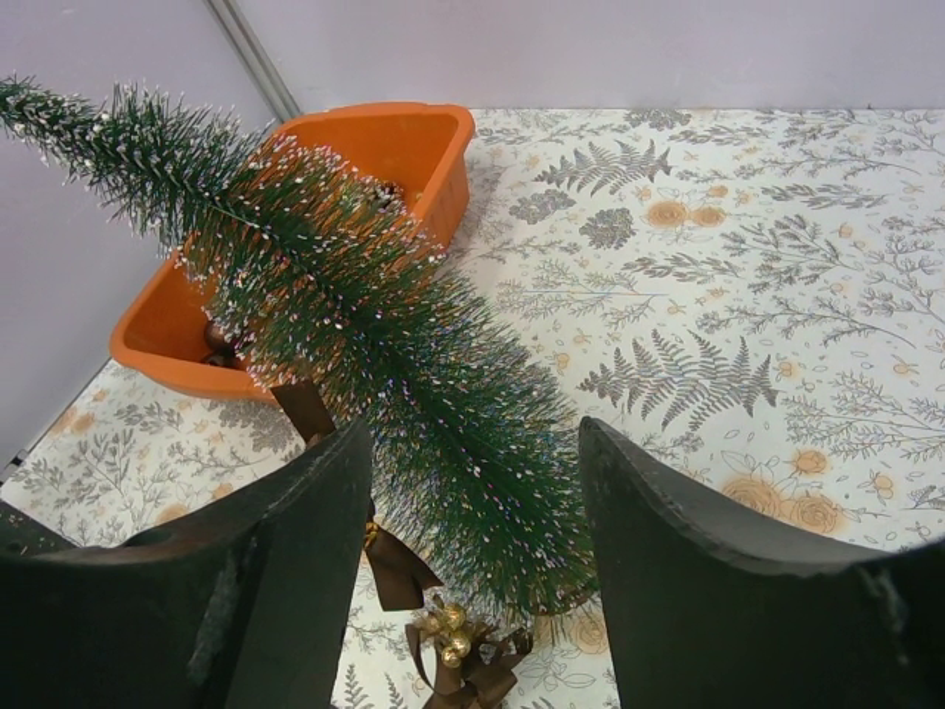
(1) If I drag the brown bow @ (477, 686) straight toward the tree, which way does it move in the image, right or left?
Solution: Left
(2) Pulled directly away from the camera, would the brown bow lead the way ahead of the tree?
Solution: Yes
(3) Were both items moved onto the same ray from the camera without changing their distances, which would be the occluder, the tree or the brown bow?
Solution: The tree
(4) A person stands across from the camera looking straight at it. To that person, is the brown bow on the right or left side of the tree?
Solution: Left
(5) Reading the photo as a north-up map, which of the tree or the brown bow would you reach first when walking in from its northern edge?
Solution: The tree
